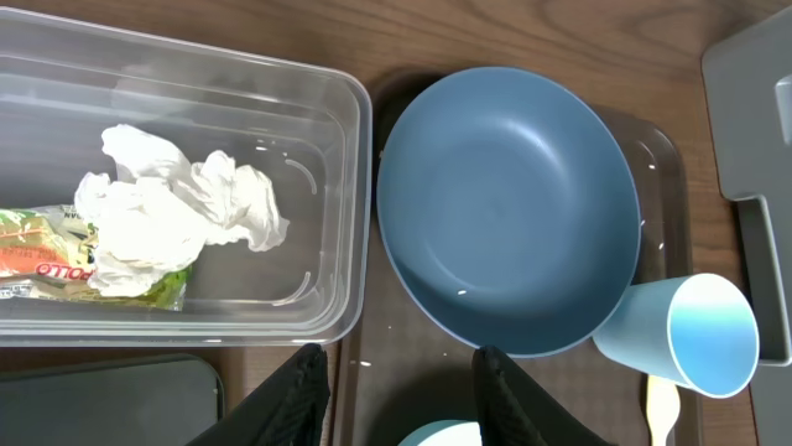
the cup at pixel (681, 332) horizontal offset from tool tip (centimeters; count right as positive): 21
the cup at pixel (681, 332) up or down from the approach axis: down
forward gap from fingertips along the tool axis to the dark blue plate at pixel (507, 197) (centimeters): 23
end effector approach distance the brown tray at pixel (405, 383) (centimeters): 13
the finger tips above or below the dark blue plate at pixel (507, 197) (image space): below
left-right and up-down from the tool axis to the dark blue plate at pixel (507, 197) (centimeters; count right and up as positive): 9, -5
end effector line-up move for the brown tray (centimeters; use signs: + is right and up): 0, -15
